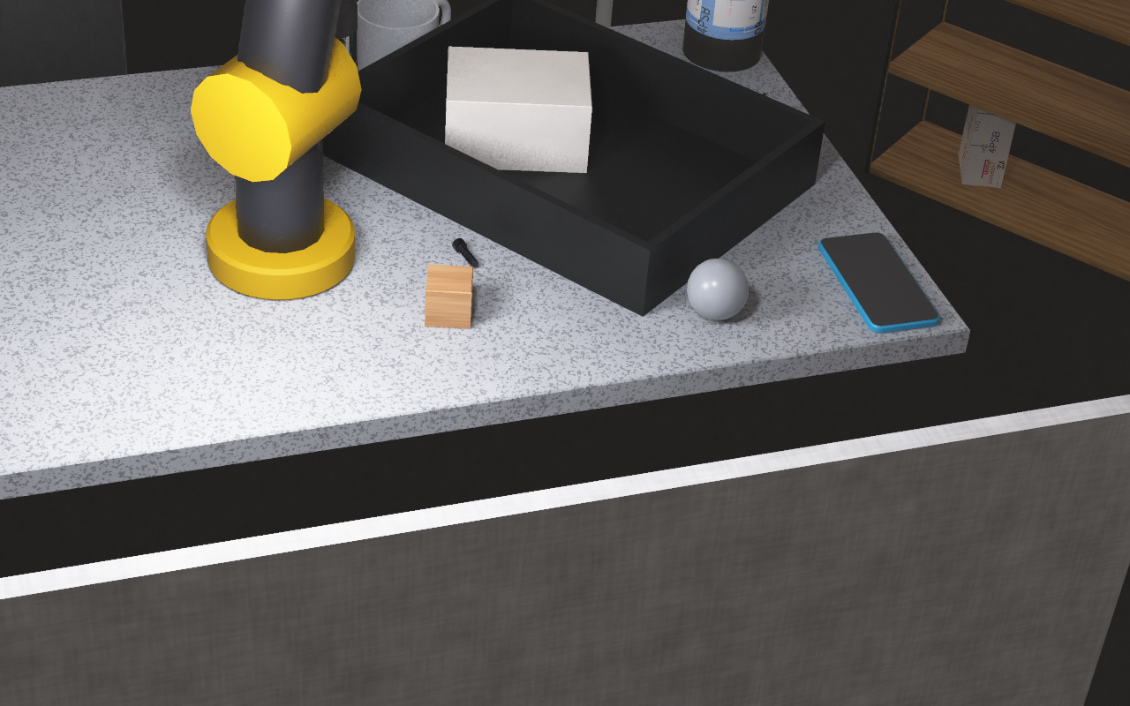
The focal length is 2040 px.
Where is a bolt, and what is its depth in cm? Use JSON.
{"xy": [464, 251], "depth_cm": 193.2}
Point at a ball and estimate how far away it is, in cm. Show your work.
Pixel: (718, 289)
Edge pixels: (687, 289), (748, 289)
Size in pixels = 748 - 687 = 61 px
Real size ≈ 5.5 cm
Distance = focal length · real size / size in pixels = 2040 · 5.5 / 61 = 183.9 cm
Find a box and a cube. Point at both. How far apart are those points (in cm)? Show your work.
Box: pixel (520, 108), depth ≈ 201.3 cm
Cube: pixel (448, 296), depth ≈ 183.1 cm
Difference in the image plane ≈ 20.0 cm
Depth difference = 201.3 - 183.1 = 18.2 cm
Total distance = √(difference in the image plane² + depth difference²) = √(20.0² + 18.2²) = 27.0 cm
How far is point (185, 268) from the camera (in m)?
1.899
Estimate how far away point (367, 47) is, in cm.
214.3
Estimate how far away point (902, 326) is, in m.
1.889
